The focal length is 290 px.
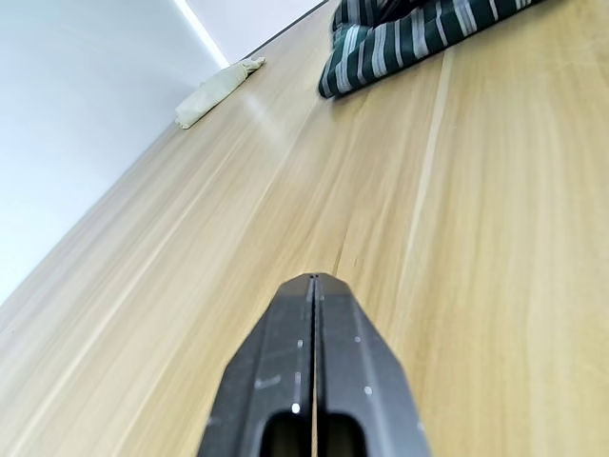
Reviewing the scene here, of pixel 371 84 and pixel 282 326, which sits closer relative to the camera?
pixel 282 326

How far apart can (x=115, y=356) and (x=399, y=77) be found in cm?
33.4

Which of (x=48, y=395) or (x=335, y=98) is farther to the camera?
(x=335, y=98)

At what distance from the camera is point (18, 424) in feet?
0.757

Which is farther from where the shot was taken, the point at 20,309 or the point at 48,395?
the point at 20,309

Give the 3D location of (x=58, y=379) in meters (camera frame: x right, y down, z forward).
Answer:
(-0.215, 0.112, 0.245)

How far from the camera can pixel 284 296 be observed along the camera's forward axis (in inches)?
3.06

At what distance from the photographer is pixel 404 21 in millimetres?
250

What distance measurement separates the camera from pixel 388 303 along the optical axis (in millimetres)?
137

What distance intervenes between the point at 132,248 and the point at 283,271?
0.265 metres

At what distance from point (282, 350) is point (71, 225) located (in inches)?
29.38

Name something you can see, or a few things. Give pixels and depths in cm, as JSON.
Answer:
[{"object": "small cream cloth", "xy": [216, 91], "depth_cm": 61.7}]

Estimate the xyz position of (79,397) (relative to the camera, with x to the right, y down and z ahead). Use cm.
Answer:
(-17.1, 11.1, 21.3)

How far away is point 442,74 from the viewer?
0.738 ft

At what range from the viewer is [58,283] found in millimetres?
417

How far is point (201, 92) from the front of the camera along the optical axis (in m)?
0.623

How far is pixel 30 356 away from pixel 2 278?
356mm

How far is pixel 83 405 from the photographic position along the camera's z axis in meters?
0.205
